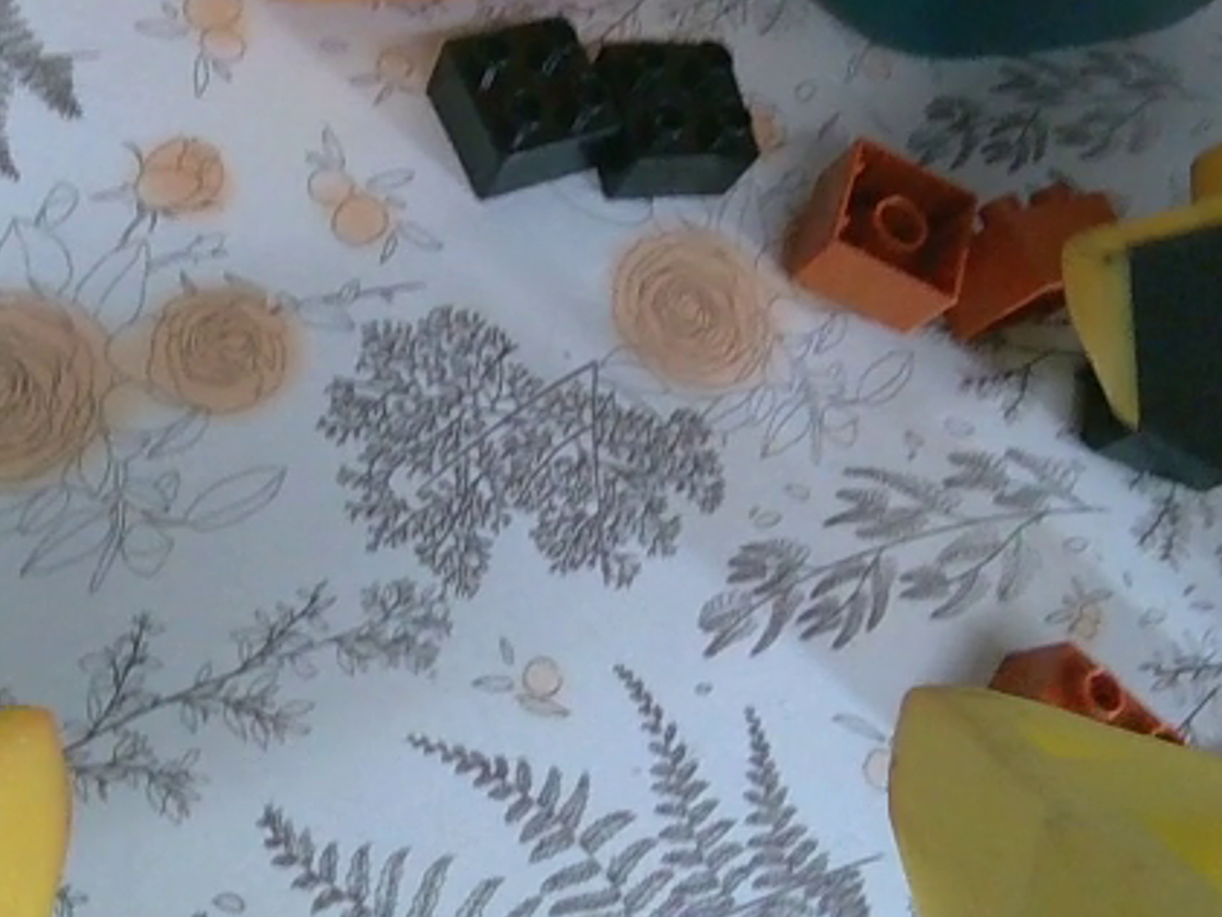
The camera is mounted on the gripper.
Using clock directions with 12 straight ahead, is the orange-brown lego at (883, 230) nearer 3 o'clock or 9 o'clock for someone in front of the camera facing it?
9 o'clock
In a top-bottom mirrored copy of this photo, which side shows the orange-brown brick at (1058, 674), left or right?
Right
